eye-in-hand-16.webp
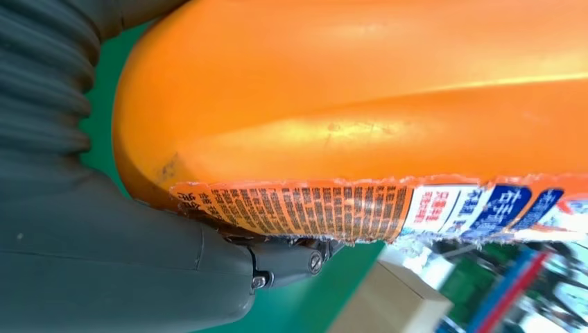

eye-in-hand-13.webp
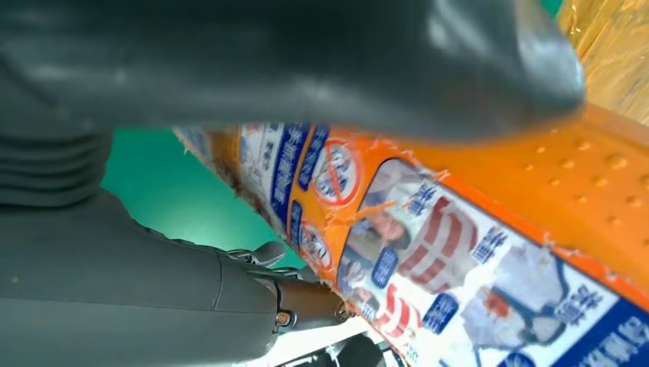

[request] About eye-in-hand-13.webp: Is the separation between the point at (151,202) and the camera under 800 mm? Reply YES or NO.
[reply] YES
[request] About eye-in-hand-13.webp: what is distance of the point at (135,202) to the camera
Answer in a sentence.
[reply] It's about 347 mm away.
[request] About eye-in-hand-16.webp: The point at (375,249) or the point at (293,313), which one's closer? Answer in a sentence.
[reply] The point at (293,313) sits closer.
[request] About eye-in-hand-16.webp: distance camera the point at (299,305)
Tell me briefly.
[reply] 483 mm or so.
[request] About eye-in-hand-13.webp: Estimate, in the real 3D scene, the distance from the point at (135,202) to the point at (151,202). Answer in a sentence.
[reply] I'd say 15 mm.
